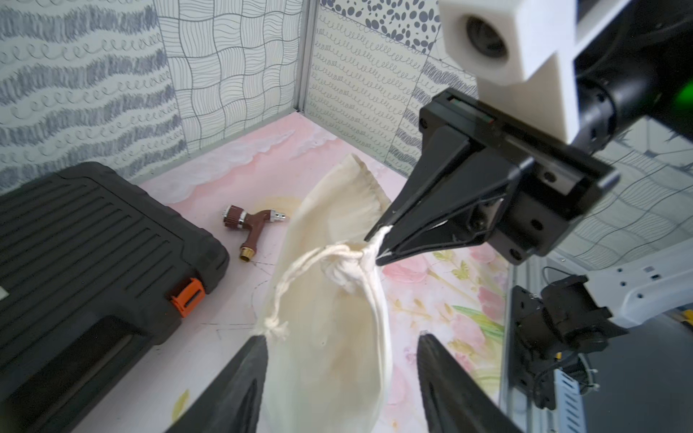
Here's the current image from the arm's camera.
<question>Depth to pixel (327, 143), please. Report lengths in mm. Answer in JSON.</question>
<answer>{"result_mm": 707}</answer>
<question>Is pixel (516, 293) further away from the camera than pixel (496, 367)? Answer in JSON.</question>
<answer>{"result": true}</answer>
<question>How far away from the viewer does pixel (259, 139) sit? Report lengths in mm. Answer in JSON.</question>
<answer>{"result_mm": 644}</answer>
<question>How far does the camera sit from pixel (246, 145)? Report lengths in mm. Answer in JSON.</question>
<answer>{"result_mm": 616}</answer>
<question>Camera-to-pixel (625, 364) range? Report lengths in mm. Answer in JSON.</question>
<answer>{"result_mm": 465}</answer>
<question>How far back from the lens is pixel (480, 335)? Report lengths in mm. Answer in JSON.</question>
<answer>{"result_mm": 439}</answer>
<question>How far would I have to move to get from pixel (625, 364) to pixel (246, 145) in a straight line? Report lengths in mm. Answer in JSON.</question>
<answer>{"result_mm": 908}</answer>
